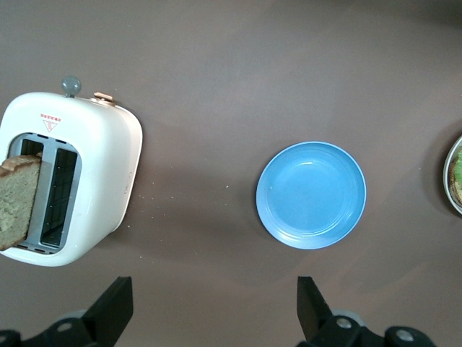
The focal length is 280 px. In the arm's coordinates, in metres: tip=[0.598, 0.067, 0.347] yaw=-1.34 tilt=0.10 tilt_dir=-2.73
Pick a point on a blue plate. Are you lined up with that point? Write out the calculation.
Blue plate: pixel (312, 186)
Where the gripper would land: (224, 174)
Offset right in the image ≈ 0.164 m
Offset up in the image ≈ -0.025 m
Image right, in the arm's axes = (cos(yaw), sin(yaw)) = (cos(-1.34), sin(-1.34)) = (0.229, -0.973)
Image up, in the arm's axes = (-sin(yaw), cos(yaw)) = (0.973, 0.229)
Move = offset right · image right + offset up · image up = 0.164 · (0.229, -0.973) + (-0.025) · (0.973, 0.229) = (0.013, -0.165) m
New position = tip + move = (0.598, 0.067) + (0.013, -0.165) = (0.611, -0.098) m
Length of the move = √(0.013² + (-0.165)²) = 0.166 m
Lined up (within 0.02 m)? 0.166 ≥ 0.02, so no
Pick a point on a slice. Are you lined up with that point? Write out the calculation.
Slice: pixel (19, 170)
Where the gripper would land: (224, 174)
Offset right in the image ≈ -0.228 m
Offset up in the image ≈ 0.044 m
Image right, in the arm's axes = (cos(yaw), sin(yaw)) = (cos(-1.34), sin(-1.34)) = (0.229, -0.973)
Image up, in the arm's axes = (-sin(yaw), cos(yaw)) = (0.973, 0.229)
Move = offset right · image right + offset up · image up = -0.228 · (0.229, -0.973) + 0.044 · (0.973, 0.229) = (-0.009, 0.232) m
New position = tip + move = (0.598, 0.067) + (-0.009, 0.232) = (0.589, 0.299) m
Length of the move = √((-0.009)² + 0.232²) = 0.232 m
Lined up (within 0.02 m)? 0.232 ≥ 0.02, so no
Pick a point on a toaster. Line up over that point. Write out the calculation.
Toaster: pixel (89, 139)
Where the gripper would land: (224, 174)
Offset right in the image ≈ -0.161 m
Offset up in the image ≈ 0.077 m
Image right, in the arm's axes = (cos(yaw), sin(yaw)) = (cos(-1.34), sin(-1.34)) = (0.229, -0.973)
Image up, in the arm's axes = (-sin(yaw), cos(yaw)) = (0.973, 0.229)
Move = offset right · image right + offset up · image up = -0.161 · (0.229, -0.973) + 0.077 · (0.973, 0.229) = (0.038, 0.174) m
New position = tip + move = (0.598, 0.067) + (0.038, 0.174) = (0.636, 0.241) m
Length of the move = √(0.038² + 0.174²) = 0.178 m
Lined up before the move (within 0.02 m)? 0.178 ≥ 0.02, so no
